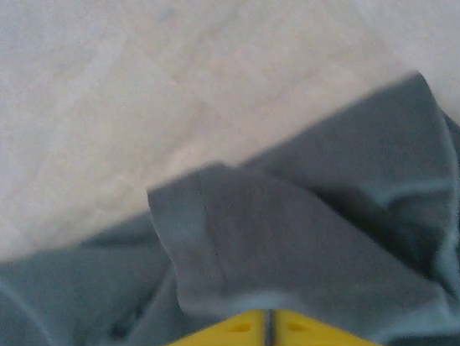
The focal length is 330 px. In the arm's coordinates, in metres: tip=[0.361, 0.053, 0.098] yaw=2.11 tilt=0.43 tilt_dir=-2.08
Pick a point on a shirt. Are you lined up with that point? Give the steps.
Shirt: at (285, 244)
Where the gripper would land: (290, 282)
Gap right in the picture ~ -0.002 m
Gap up in the picture ~ 0.014 m
Picture right, in the arm's axes = (cos(yaw), sin(yaw)) = (cos(2.11), sin(2.11)) = (-0.513, 0.858)
Picture up, in the arm's axes = (-sin(yaw), cos(yaw)) = (-0.858, -0.513)
Move = gap right * picture right + gap up * picture up = -0.002 * (-0.513, 0.858) + 0.014 * (-0.858, -0.513) = (-0.011, -0.009) m
Target = tip + move = (0.361, 0.053) + (-0.011, -0.009) = (0.350, 0.044) m
Distance to move = sqrt((-0.011)**2 + (-0.009)**2) = 0.014 m
Lined up (within 0.02 m)? 0.014 < 0.02, so yes
